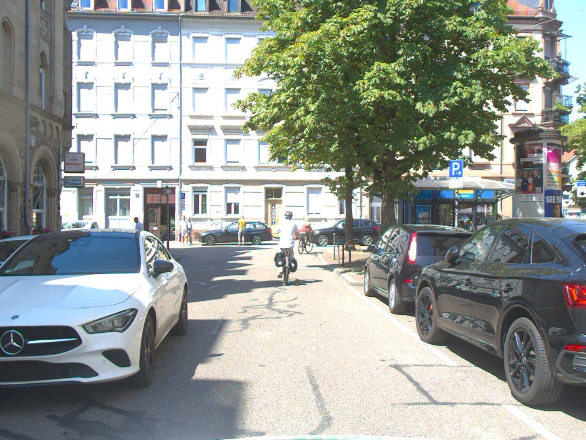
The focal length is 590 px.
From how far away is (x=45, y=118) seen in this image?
73.6ft

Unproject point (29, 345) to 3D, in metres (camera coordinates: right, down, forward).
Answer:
(-2.08, 0.94, 4.71)

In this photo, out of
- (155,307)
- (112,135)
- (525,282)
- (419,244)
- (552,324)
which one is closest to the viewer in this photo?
(552,324)

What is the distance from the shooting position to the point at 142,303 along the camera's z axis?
5.40m

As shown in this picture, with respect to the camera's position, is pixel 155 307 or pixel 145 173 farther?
pixel 145 173

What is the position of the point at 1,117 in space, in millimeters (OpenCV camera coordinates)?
(-9193, -3080, 18865)

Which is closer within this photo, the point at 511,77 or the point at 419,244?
the point at 419,244

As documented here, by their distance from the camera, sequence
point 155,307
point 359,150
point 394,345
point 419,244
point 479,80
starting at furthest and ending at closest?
point 359,150, point 479,80, point 419,244, point 394,345, point 155,307

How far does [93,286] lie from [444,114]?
45.0ft

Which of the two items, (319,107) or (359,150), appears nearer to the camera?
(319,107)

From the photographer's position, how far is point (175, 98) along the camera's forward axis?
142 ft

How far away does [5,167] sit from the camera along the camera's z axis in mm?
19914

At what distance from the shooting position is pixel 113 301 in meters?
5.13

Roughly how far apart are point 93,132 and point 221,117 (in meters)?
9.25

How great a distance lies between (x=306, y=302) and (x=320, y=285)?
355 centimetres

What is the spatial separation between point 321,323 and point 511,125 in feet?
128

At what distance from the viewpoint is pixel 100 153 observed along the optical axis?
43.0 m

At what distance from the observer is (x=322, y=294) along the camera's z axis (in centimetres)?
1343

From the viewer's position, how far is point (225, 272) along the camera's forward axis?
1868cm

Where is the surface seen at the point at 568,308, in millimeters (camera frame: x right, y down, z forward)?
(2231, 679, 4732)

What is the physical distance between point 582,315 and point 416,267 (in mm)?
5676

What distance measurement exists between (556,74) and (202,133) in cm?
3176

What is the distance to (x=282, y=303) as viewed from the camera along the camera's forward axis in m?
11.7
